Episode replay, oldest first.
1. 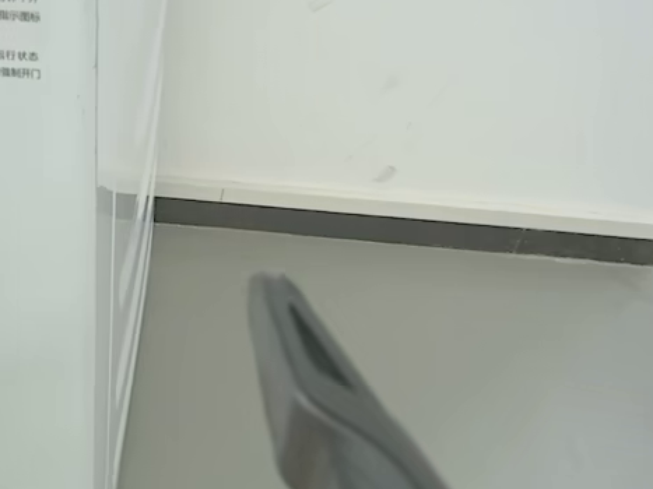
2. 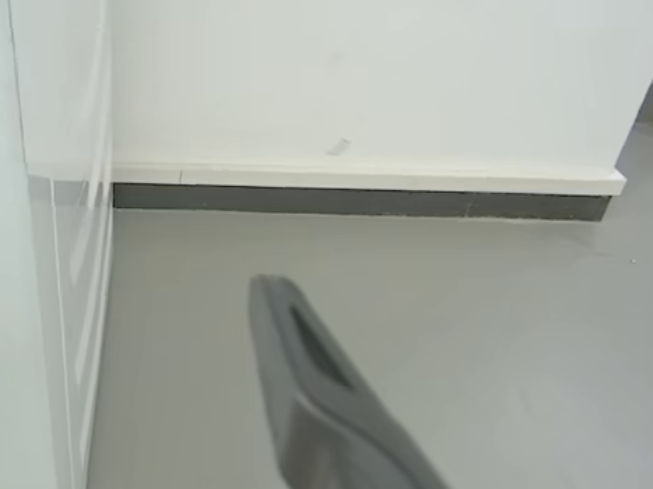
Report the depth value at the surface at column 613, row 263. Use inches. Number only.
41.1
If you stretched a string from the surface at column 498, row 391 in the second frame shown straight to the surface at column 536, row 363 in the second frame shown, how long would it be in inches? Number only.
2.8
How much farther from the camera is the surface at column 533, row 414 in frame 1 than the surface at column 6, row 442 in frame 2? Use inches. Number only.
18.1
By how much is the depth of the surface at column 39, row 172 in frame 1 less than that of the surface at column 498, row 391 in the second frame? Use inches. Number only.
22.1
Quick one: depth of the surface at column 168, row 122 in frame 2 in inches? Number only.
36.4
